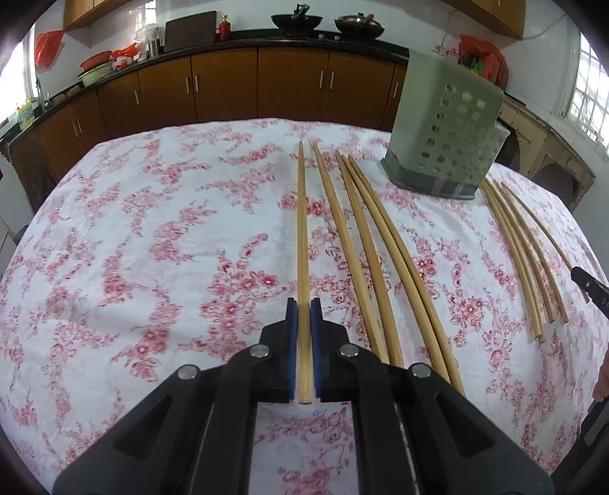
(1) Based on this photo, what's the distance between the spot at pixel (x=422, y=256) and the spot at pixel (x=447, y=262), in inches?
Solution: About 1.0 inches
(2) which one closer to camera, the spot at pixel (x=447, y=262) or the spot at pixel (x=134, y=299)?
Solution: The spot at pixel (x=134, y=299)
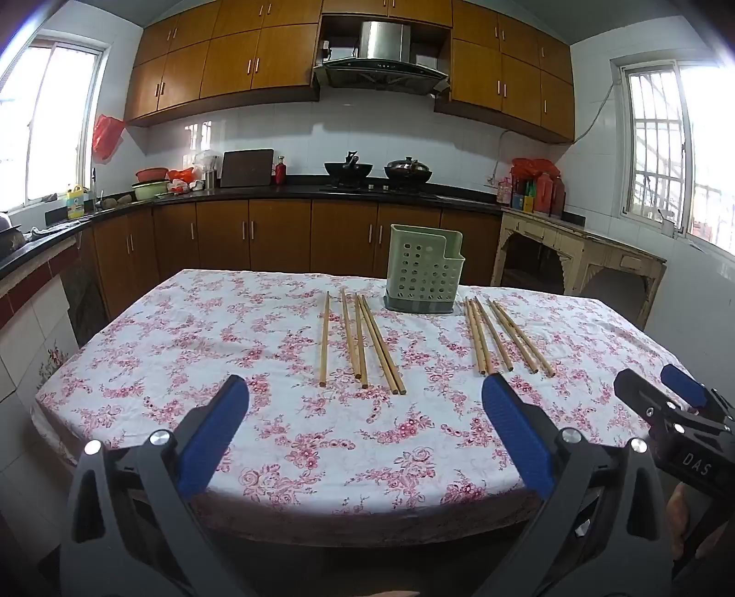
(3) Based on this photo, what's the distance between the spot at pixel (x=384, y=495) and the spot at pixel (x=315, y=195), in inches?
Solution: About 61.5 inches
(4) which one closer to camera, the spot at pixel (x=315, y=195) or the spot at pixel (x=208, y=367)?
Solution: The spot at pixel (x=208, y=367)
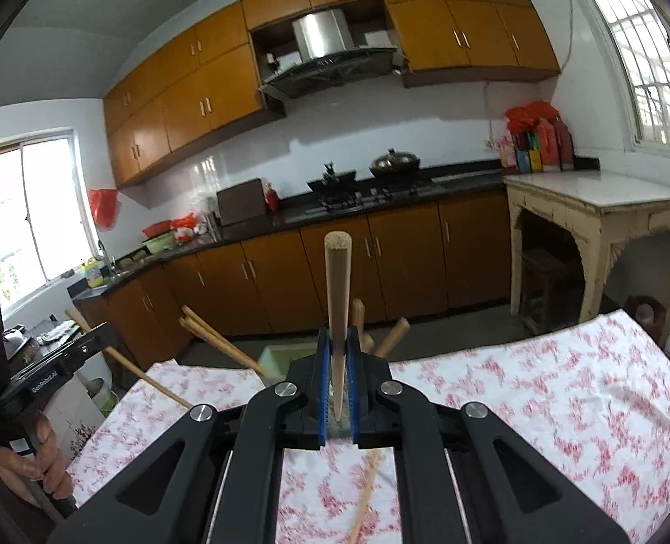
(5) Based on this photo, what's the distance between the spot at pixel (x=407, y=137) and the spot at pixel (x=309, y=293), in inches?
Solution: About 49.8 inches
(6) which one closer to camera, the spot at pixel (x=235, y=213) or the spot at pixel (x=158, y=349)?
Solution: The spot at pixel (x=158, y=349)
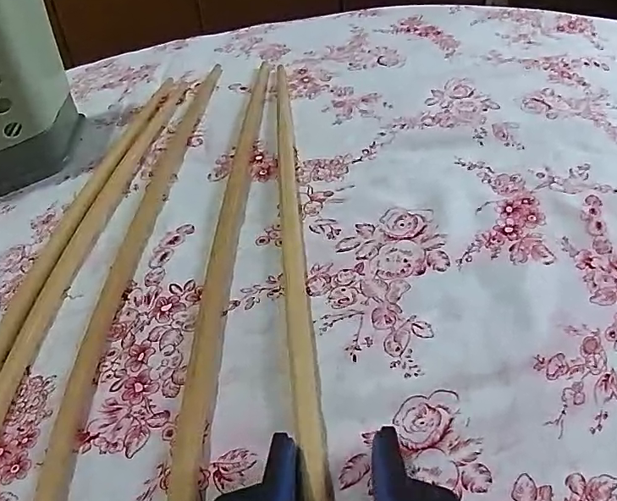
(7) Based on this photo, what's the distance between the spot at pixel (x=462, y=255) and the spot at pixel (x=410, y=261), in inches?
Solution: About 0.7 inches
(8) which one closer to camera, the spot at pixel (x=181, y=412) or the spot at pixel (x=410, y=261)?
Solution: The spot at pixel (x=181, y=412)
